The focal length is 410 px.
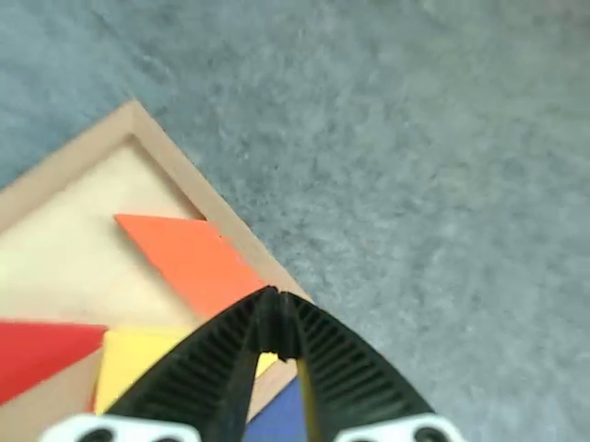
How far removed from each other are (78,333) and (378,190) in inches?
5.08

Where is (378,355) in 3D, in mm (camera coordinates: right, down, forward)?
(16, 30, 94)

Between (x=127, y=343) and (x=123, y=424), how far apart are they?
0.275ft

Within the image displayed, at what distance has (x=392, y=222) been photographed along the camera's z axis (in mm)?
182

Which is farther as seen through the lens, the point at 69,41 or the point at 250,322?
the point at 69,41

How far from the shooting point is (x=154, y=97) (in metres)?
0.172

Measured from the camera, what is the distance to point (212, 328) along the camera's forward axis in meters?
0.102

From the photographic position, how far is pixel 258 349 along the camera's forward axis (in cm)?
11.0

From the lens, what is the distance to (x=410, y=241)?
0.182 meters

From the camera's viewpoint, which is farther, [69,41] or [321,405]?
[69,41]

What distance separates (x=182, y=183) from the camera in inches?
6.52

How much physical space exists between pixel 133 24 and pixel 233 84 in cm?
4.8

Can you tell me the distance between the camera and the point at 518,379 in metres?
0.182

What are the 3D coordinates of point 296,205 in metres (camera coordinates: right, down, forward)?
(-0.004, -0.007, 0.176)

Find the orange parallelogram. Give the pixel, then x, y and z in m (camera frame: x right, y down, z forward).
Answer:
[185,253], at (-0.046, 0.012, 0.159)

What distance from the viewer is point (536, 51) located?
0.679 ft

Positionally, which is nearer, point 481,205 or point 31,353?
point 31,353

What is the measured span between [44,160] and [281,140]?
0.092 meters
